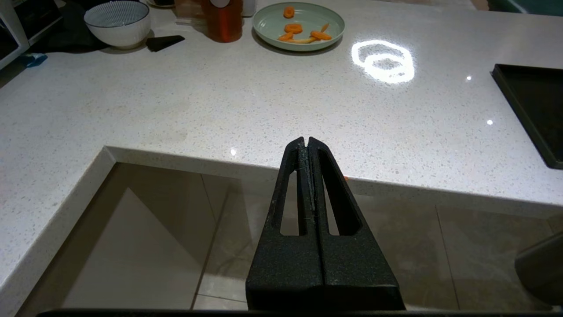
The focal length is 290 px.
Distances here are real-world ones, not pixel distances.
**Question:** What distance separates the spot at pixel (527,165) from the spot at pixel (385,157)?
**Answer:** roughly 206 millimetres

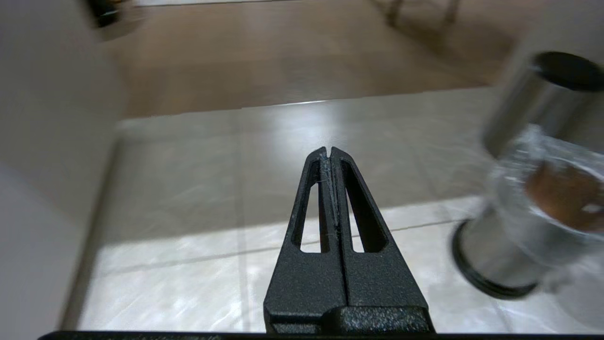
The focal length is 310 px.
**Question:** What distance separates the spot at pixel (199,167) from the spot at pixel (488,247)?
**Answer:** roughly 852 millimetres

